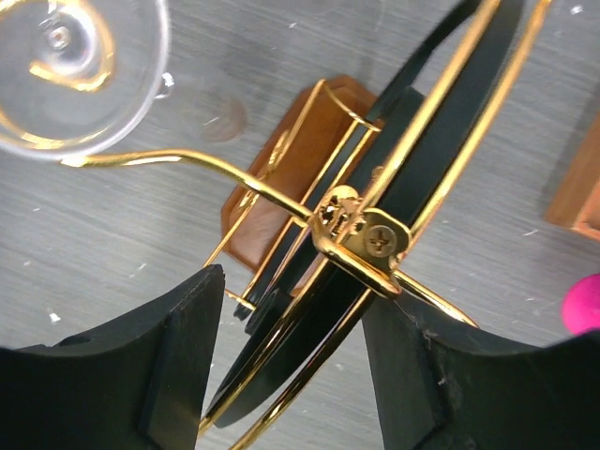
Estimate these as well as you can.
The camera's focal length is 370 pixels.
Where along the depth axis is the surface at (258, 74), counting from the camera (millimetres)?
363
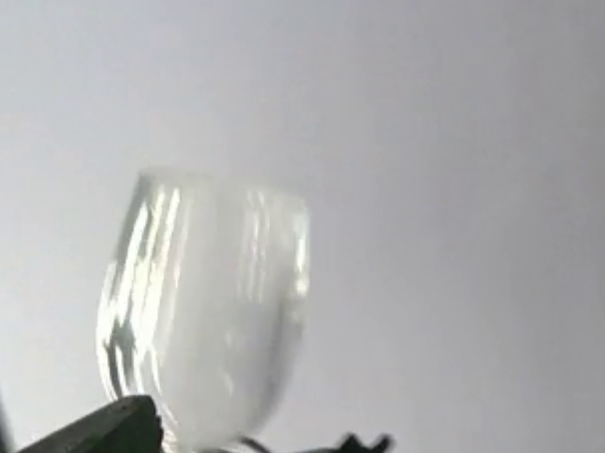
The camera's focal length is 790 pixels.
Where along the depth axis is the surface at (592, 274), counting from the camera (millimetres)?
742
